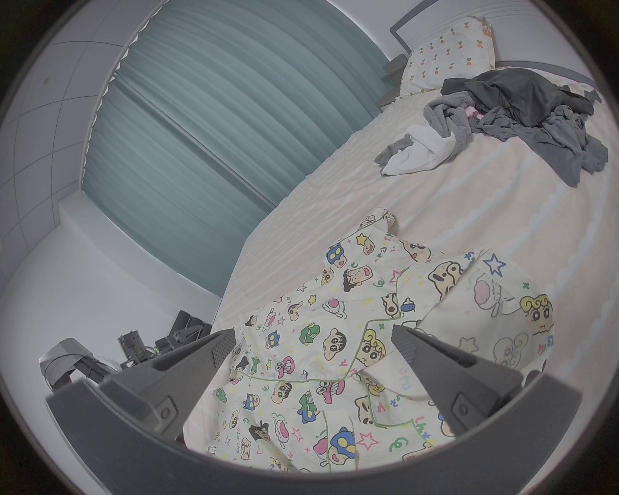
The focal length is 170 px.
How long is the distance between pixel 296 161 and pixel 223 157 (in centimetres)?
64.5

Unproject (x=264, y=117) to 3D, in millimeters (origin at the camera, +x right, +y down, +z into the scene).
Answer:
(-353, -1035, 1096)

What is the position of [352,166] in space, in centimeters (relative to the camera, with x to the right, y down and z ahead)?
(17.8, -33.0, 62.4)

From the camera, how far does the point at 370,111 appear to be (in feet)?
3.760

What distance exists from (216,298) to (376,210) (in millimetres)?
2618

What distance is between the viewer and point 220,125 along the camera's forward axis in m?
1.085

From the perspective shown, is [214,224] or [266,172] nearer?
[266,172]

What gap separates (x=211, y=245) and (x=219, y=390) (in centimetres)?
175.6

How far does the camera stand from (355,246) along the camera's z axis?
0.321 metres

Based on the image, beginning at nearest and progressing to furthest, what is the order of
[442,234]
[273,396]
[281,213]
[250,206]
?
[442,234] → [273,396] → [281,213] → [250,206]

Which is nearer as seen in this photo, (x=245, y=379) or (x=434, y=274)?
(x=434, y=274)

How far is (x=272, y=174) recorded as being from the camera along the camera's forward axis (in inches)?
53.82

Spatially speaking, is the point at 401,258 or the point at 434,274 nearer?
the point at 434,274

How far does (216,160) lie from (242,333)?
4.724 ft

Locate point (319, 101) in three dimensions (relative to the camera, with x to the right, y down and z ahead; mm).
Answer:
(82, -1149, 1052)

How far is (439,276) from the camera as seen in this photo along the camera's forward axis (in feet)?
0.523

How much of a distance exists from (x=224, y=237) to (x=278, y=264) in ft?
4.619

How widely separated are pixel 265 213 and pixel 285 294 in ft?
4.204

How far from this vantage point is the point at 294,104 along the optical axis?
105.5 cm

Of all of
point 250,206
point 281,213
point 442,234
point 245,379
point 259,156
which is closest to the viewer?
point 442,234

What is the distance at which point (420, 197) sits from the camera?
27.6 cm

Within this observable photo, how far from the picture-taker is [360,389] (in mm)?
159

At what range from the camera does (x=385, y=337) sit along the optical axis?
0.599ft
